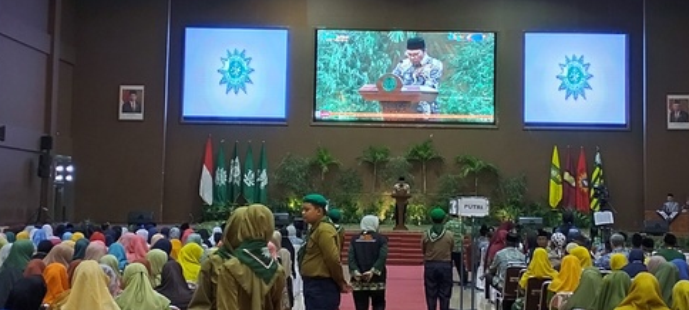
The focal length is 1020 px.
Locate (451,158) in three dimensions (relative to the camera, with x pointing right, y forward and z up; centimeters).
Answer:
(260, 2462, -8)

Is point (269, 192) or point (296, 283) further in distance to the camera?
point (269, 192)

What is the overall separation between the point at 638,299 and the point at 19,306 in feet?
11.4

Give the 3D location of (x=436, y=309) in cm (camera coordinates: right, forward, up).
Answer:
(104, 1159, -174)

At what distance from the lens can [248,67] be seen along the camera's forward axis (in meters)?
24.9

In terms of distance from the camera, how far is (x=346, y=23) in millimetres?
24899

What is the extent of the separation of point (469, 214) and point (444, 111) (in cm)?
1315

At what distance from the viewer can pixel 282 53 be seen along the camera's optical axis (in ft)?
81.3

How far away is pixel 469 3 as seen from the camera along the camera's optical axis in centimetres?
2488

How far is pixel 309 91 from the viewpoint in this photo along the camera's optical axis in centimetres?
2486

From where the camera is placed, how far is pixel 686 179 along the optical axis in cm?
2407

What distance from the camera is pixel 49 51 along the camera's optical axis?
2295 centimetres

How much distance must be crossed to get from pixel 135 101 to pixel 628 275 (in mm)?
19234

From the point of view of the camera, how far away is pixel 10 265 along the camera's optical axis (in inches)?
275

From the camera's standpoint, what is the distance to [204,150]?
24.8 meters

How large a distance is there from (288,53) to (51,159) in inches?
240

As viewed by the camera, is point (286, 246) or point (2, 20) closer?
point (286, 246)

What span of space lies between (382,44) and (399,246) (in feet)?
18.9

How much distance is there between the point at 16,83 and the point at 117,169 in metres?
4.47

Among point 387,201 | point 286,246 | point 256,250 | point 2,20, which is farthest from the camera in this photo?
point 387,201

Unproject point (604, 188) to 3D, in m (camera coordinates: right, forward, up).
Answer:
(6.11, 23.80, -0.79)

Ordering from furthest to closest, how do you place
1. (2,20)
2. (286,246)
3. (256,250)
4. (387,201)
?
(387,201), (2,20), (286,246), (256,250)
